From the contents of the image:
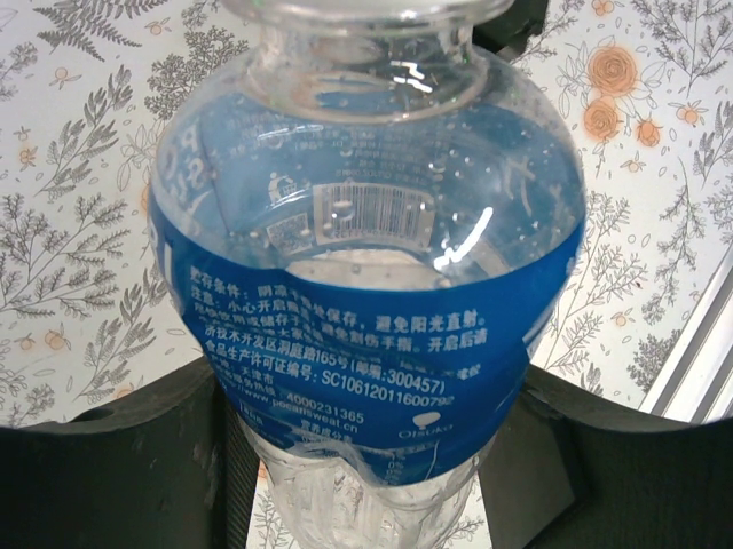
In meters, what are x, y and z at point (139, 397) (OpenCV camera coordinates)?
(-0.044, 0.024, 0.087)

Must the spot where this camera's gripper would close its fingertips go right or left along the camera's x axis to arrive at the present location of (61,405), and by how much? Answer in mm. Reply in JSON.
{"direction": "left", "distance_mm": 206}

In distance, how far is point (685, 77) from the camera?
34.8cm

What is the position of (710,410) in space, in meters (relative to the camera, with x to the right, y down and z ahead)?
(0.261, 0.101, 0.332)

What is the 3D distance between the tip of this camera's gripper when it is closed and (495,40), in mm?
146

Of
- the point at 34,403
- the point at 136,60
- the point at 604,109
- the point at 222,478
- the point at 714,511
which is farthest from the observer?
the point at 604,109

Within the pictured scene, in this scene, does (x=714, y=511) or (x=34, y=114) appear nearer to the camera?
(x=714, y=511)

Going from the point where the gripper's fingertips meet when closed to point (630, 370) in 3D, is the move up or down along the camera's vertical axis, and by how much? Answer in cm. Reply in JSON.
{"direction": "down", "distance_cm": 5.1}

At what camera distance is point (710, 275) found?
33.9 centimetres

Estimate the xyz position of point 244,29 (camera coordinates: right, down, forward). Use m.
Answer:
(-0.087, -0.182, 0.328)

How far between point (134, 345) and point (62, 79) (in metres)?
0.197

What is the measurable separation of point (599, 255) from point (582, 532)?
0.308m

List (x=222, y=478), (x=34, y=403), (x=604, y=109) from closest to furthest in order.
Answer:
(x=222, y=478)
(x=34, y=403)
(x=604, y=109)

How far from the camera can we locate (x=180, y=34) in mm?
325

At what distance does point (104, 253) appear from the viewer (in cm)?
31.1

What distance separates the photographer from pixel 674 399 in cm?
33.1

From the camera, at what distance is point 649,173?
0.341m

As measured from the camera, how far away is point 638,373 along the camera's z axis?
33.0cm

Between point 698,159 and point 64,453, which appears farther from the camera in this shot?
point 698,159

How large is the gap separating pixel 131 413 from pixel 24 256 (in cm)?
30.5

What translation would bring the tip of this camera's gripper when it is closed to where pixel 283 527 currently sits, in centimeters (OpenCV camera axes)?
(-5.5, 15.5, 15.6)

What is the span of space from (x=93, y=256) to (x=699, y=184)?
0.453 m

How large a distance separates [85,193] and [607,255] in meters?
0.382

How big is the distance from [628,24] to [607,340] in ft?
0.811

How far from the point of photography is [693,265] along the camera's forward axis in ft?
1.111

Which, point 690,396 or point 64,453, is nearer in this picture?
point 64,453

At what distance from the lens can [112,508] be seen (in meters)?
0.062
